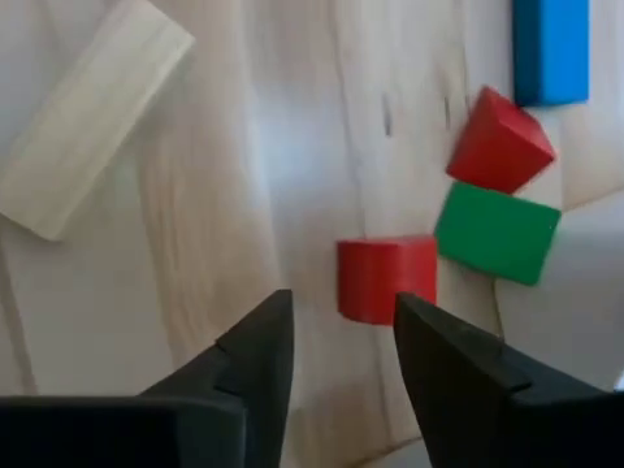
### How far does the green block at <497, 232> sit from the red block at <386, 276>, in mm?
Estimated: 48 mm.

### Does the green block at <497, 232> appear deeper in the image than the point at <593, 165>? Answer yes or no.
no

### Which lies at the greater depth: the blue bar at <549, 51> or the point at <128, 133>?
The blue bar at <549, 51> is the more distant one.

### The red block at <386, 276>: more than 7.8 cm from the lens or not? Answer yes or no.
yes

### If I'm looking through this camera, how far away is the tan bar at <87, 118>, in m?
The depth is 0.122 m.

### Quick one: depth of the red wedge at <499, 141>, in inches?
Close to 6.2 in.

